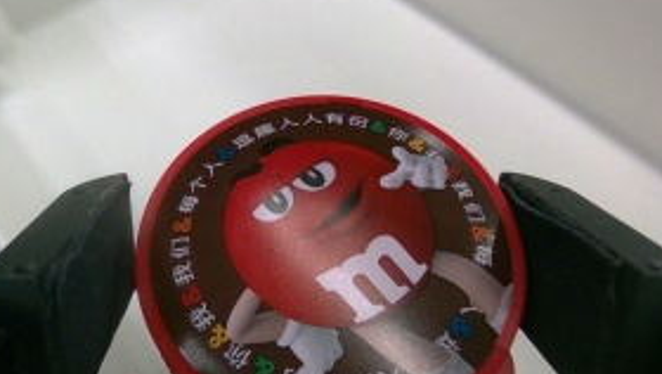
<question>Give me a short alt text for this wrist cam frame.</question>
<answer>Round candy-character container between black gripper jaws</answer>
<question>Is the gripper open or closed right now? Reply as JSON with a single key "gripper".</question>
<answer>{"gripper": "open"}</answer>
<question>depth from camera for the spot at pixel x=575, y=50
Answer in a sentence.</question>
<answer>The z-distance from the camera to the spot at pixel x=575, y=50 is 19.4 centimeters.</answer>
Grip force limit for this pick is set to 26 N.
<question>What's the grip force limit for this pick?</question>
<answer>26 N</answer>
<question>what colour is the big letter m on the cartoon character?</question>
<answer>The letter m is white.</answer>
